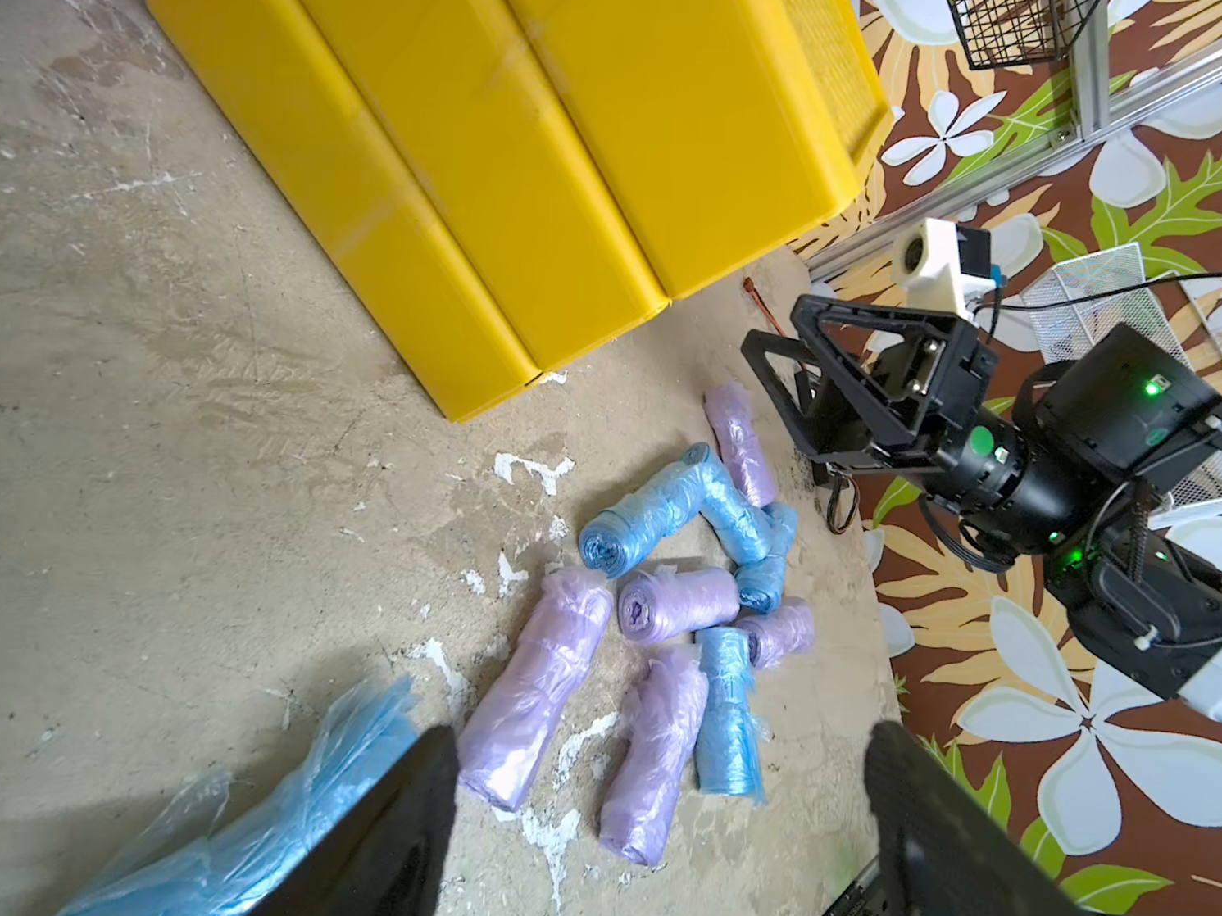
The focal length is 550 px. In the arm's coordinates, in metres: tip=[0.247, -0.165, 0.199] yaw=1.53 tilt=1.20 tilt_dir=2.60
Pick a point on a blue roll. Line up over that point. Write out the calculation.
Blue roll: at (247, 820)
Going straight down, the gripper lands at: (265, 759)
Gap right in the picture ~ -0.008 m
Gap up in the picture ~ -0.015 m
Picture right, in the arm's axes = (cos(yaw), sin(yaw)) = (cos(1.53), sin(1.53)) = (0.041, 0.999)
Picture up, in the arm's axes = (-sin(yaw), cos(yaw)) = (-0.999, 0.041)
Move = gap right * picture right + gap up * picture up = -0.008 * (0.041, 0.999) + (-0.015) * (-0.999, 0.041) = (0.015, -0.009) m
New position = tip + move = (0.247, -0.165) + (0.015, -0.009) = (0.262, -0.174) m
Distance to move = sqrt(0.015**2 + (-0.009)**2) = 0.017 m
Lined up before moving (within 0.02 m)? 0.017 < 0.02, so yes
